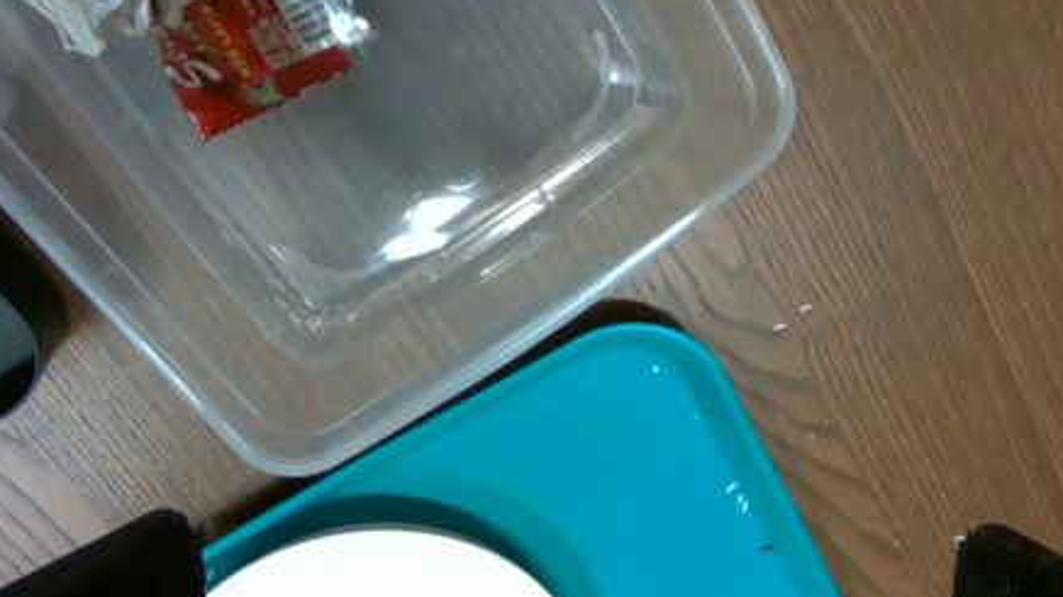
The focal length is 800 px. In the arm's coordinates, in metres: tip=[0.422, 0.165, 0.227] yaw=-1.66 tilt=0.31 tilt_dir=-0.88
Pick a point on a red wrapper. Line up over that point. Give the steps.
Red wrapper: pixel (266, 32)
Going straight down, the gripper lands at: (451, 223)
Error right in the image ≈ -0.060 m
Error up in the image ≈ 0.070 m
Image right, in the arm's axes = (cos(yaw), sin(yaw)) = (cos(-1.66), sin(-1.66)) = (-0.089, -0.996)
Image up, in the arm's axes = (-sin(yaw), cos(yaw)) = (0.996, -0.089)
Move = error right · image right + error up · image up = -0.060 · (-0.089, -0.996) + 0.070 · (0.996, -0.089) = (0.075, 0.054) m
Target = tip + move = (0.422, 0.165) + (0.075, 0.054) = (0.497, 0.219) m
Distance to move = √(0.075² + 0.054²) = 0.092 m
Lined up before moving (within 0.02 m)? 0.092 ≥ 0.02, so no
